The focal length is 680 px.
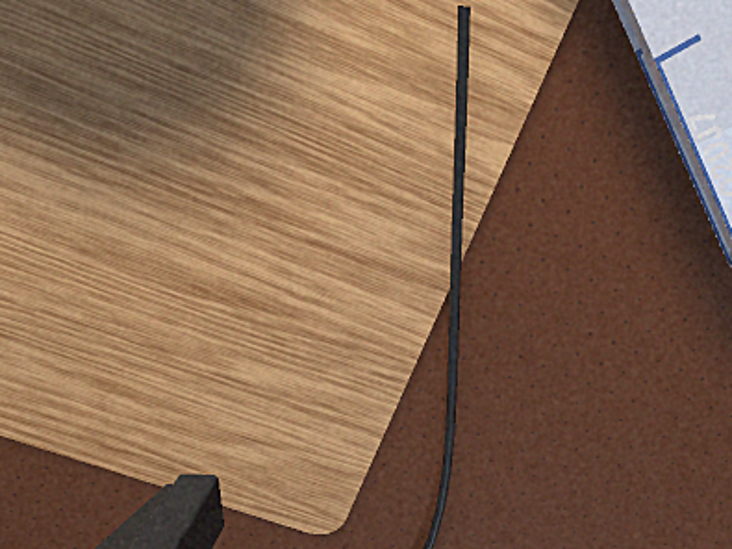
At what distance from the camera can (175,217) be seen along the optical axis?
0.242 meters

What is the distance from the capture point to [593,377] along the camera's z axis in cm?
24.6

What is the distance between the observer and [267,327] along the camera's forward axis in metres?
0.253

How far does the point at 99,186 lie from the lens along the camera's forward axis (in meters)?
0.241

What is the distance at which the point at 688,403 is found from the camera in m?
0.245

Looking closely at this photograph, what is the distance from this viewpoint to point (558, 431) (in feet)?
0.845

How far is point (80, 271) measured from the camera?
255mm

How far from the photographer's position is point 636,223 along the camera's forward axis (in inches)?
8.70
